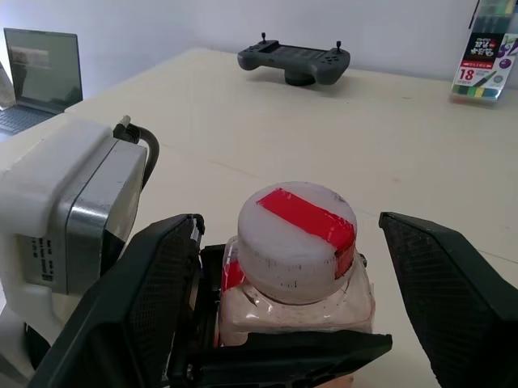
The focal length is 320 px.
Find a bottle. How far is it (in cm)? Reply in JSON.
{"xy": [295, 267], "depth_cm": 8.1}
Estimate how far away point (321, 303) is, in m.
0.091
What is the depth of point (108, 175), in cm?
9.7
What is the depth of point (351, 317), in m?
0.092
